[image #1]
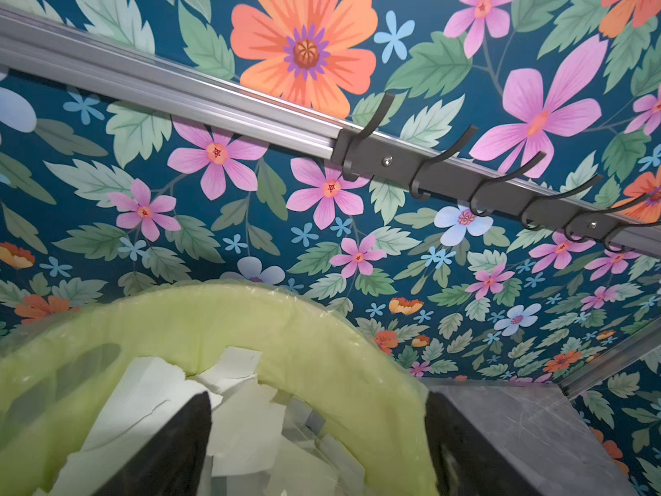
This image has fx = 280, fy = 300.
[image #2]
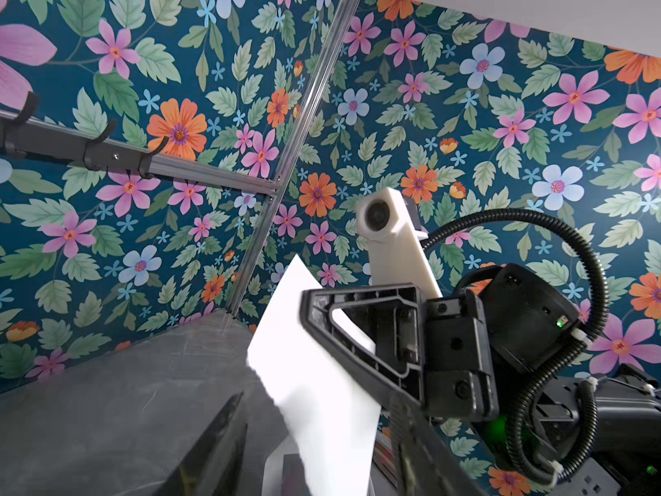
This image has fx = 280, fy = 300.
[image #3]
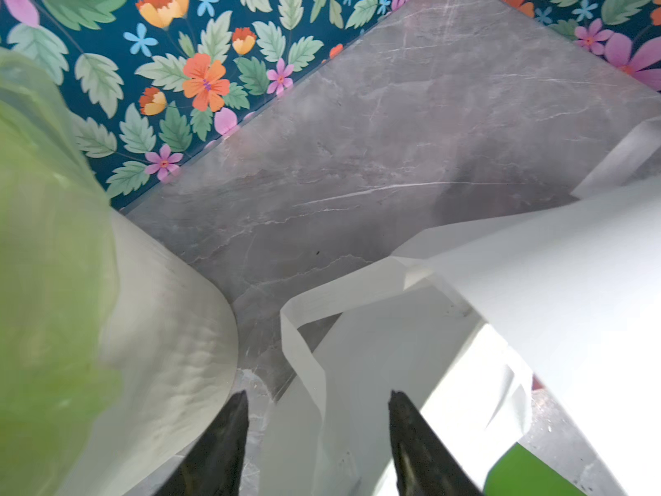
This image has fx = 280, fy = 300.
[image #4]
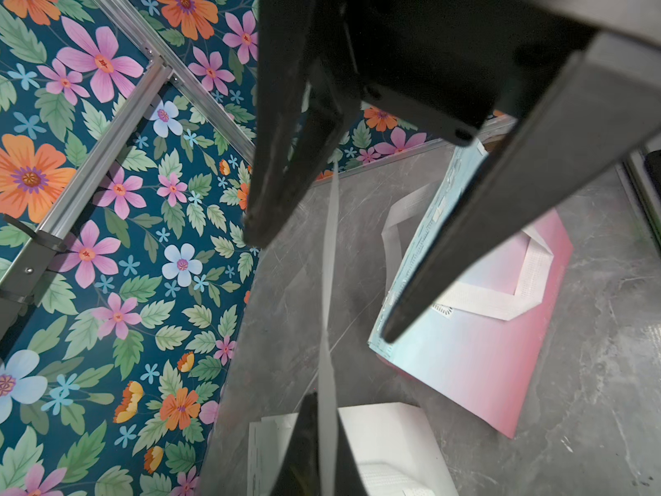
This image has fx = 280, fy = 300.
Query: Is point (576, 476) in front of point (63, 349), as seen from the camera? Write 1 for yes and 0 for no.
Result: 1
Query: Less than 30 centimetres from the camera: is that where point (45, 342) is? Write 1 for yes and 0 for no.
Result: 0
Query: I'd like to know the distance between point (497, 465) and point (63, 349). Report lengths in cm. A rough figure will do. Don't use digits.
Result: sixty-three centimetres
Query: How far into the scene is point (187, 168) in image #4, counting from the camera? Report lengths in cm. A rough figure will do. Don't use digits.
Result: sixty-four centimetres
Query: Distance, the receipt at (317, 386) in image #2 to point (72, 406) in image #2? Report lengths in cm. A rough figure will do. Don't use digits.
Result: fifty-seven centimetres
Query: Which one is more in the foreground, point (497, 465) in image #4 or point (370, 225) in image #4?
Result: point (497, 465) in image #4
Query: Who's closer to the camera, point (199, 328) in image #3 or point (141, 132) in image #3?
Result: point (199, 328) in image #3
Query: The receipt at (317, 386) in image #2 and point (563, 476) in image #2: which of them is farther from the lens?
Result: point (563, 476) in image #2
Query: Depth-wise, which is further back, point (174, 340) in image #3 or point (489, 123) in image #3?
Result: point (489, 123) in image #3
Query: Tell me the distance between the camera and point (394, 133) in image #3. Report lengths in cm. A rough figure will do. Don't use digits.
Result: forty-six centimetres
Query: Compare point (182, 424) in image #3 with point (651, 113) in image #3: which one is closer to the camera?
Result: point (182, 424) in image #3
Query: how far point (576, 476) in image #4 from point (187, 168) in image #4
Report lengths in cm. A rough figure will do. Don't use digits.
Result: eighty centimetres
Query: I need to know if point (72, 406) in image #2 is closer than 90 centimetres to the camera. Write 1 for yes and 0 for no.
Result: 1
